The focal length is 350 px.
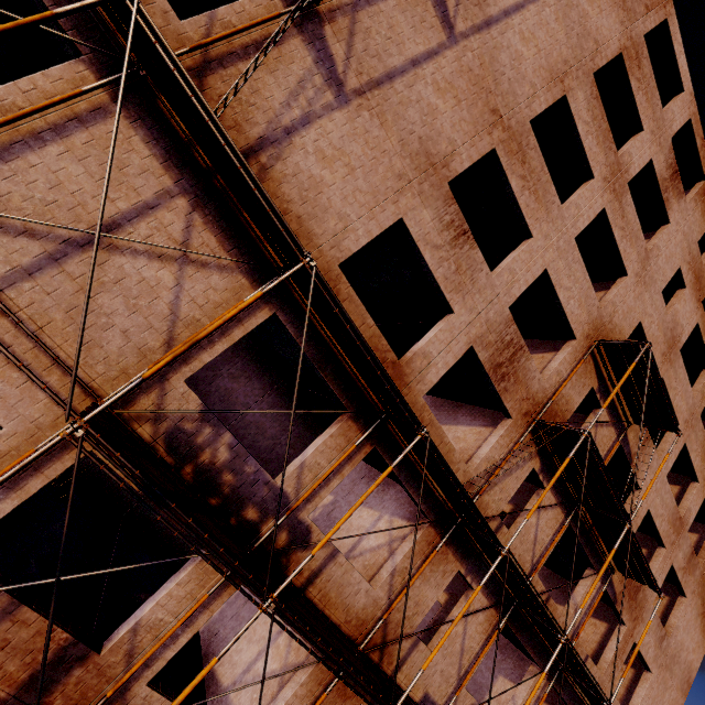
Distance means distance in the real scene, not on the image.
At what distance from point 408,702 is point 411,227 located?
1186 cm

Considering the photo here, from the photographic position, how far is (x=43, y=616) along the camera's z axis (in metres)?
5.82

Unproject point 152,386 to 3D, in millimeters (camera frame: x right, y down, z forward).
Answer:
(-3611, 607, 6367)

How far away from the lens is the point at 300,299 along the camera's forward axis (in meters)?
7.34

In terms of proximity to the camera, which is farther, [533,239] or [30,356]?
[533,239]

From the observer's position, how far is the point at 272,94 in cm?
712

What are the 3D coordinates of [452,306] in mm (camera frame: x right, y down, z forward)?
(2698, -1237, 9539)

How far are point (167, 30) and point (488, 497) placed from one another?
43.1ft

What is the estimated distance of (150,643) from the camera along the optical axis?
6.54m

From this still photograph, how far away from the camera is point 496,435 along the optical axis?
35.1ft

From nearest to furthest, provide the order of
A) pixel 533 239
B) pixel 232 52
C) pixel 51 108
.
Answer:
pixel 51 108 < pixel 232 52 < pixel 533 239

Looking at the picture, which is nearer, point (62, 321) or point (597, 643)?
point (62, 321)

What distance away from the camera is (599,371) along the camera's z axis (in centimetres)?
1293

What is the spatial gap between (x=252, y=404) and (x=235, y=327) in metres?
8.80

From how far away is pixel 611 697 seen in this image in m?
11.0

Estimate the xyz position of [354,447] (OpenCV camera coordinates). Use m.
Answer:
(0.04, 2.17, 8.04)

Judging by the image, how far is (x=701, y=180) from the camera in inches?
643

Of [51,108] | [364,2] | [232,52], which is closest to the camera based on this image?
[51,108]

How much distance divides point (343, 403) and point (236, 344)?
8.16 meters

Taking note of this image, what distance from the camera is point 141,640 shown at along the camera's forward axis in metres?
6.46

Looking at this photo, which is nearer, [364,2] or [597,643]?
[364,2]

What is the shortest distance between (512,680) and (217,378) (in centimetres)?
1852

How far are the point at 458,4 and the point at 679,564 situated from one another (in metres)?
24.1
